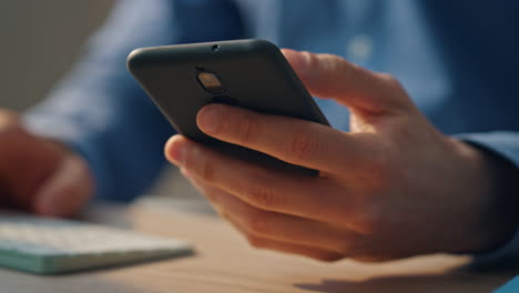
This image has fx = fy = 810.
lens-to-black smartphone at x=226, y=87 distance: 16 inches.
